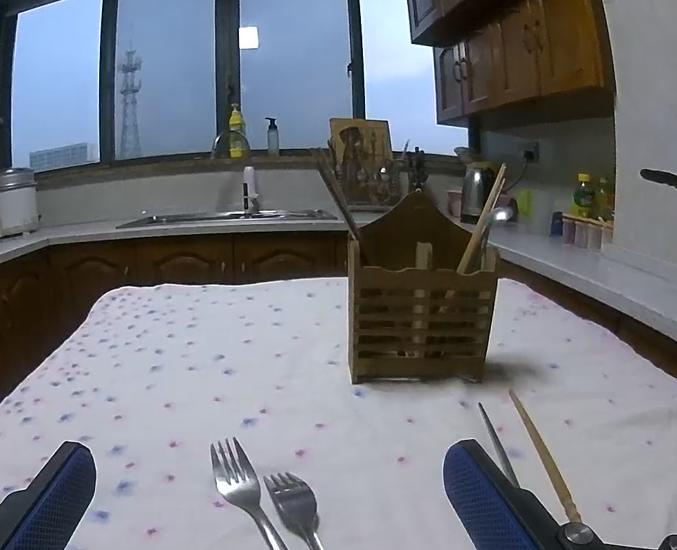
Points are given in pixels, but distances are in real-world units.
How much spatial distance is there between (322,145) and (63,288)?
4.813 feet

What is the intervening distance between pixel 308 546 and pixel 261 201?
1.985m

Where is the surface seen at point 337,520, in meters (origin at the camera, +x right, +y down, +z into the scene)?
(0.004, 0.134, 0.210)

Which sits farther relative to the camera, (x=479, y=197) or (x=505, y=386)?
(x=479, y=197)

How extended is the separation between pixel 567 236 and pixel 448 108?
1.038m

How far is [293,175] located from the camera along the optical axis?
2.084m

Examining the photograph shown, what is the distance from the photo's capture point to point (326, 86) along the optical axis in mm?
2181

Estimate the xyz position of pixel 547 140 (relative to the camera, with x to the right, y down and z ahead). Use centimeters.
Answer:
(95.3, -61.2, 170.1)

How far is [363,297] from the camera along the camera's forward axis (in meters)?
0.361

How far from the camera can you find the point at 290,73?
7.034 ft

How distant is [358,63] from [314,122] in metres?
0.434

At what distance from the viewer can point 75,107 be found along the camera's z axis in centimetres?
200.3

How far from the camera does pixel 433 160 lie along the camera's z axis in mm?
2228

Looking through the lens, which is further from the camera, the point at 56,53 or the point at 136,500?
the point at 56,53

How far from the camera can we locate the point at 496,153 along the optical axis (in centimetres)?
213.6

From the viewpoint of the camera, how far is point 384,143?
6.504 ft

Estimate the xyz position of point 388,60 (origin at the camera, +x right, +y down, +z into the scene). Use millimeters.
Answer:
(322, -1203, 2188)

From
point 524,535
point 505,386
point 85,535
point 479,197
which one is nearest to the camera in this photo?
point 524,535

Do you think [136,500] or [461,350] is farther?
[461,350]

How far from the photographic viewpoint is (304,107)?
86.01 inches

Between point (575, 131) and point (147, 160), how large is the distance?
204.2 cm

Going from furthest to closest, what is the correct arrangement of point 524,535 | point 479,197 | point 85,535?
point 479,197 → point 85,535 → point 524,535

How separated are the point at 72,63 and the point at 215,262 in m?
1.678
